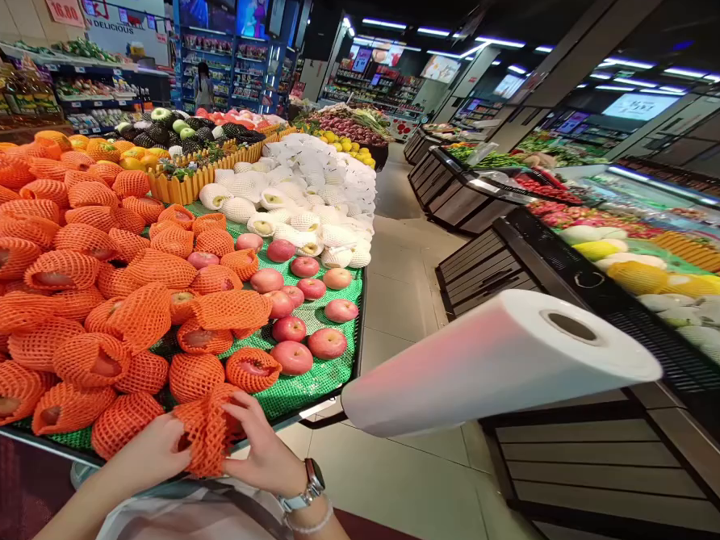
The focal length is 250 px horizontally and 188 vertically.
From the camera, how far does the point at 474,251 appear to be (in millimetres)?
2999

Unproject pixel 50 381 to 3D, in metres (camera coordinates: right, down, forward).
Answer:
(-0.442, 0.222, 0.236)

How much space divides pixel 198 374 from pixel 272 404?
0.557 feet

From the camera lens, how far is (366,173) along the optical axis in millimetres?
1722

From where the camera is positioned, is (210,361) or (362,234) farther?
(362,234)

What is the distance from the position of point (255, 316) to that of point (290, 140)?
1466mm

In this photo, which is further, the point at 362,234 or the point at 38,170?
the point at 362,234

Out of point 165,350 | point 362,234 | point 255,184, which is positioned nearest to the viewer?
point 165,350

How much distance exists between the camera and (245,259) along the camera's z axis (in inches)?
21.66

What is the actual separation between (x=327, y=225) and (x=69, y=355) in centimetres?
72.2

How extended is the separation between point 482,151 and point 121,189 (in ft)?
14.78

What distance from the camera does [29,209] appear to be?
315 mm

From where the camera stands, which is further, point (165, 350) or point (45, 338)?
point (165, 350)

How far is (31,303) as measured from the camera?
0.22 m

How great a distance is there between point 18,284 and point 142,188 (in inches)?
17.33

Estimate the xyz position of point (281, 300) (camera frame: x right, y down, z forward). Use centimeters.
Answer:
(-16.4, 8.6, 52.5)

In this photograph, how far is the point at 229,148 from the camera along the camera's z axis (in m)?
0.93

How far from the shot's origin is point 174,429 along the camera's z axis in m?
0.22

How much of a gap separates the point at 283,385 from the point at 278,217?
23.90 inches

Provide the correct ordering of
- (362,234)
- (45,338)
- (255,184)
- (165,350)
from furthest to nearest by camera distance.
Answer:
1. (362,234)
2. (255,184)
3. (165,350)
4. (45,338)

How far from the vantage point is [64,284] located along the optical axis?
277 mm

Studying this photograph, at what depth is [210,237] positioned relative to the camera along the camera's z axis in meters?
0.57

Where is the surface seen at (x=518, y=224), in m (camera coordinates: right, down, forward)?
(1.216, -0.497, 2.777)
